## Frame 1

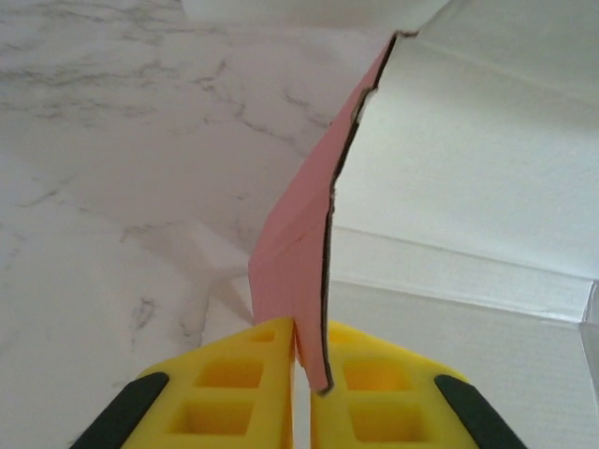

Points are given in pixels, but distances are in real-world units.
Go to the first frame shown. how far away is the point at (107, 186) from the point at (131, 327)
2.7 inches

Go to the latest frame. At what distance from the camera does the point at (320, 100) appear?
9.3 inches

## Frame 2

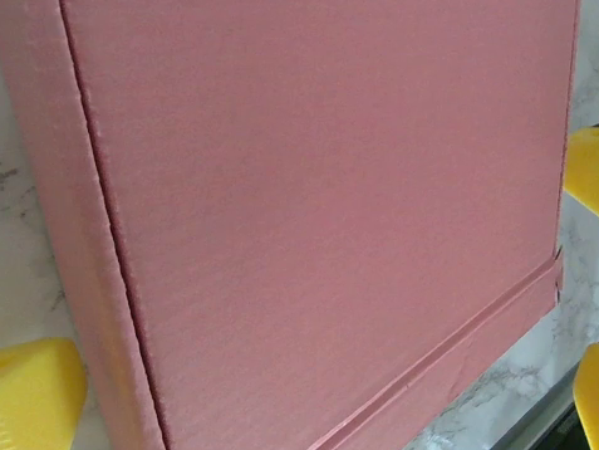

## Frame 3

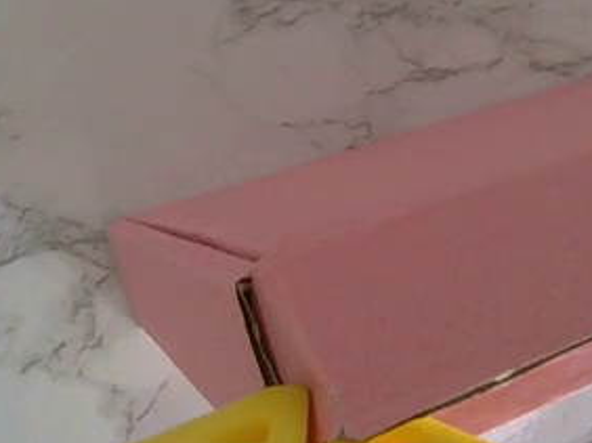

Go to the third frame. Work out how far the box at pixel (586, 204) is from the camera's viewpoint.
4.2 inches

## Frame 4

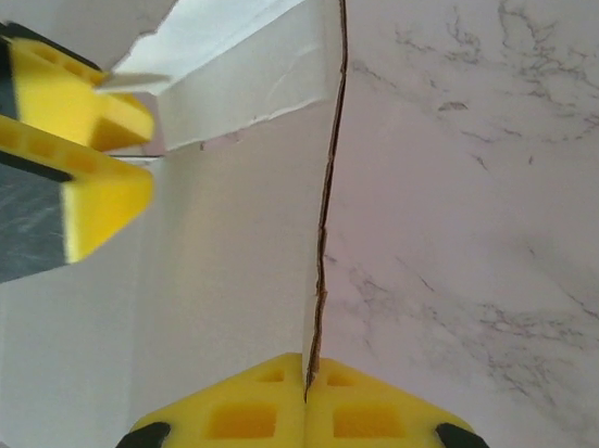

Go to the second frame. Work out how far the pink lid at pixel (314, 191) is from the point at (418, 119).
1.6 inches

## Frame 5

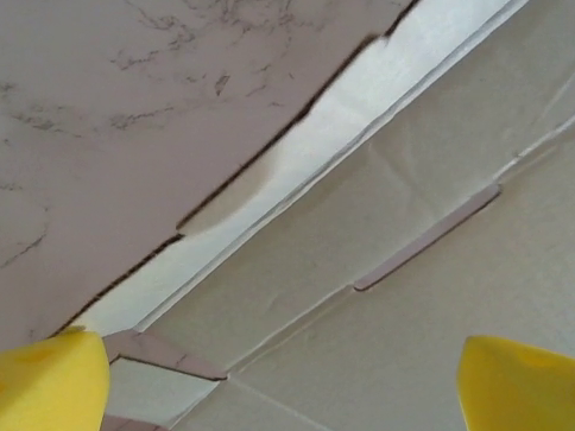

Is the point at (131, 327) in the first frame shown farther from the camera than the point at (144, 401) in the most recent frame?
no

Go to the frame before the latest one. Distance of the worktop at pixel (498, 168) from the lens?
8.7 inches

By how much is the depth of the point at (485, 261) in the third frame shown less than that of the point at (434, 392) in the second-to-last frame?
4.9 inches

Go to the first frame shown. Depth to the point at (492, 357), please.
7.7 inches

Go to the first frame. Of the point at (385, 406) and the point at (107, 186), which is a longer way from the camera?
the point at (107, 186)

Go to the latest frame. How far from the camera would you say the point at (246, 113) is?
9.3 inches

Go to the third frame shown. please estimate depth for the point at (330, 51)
9.2 inches

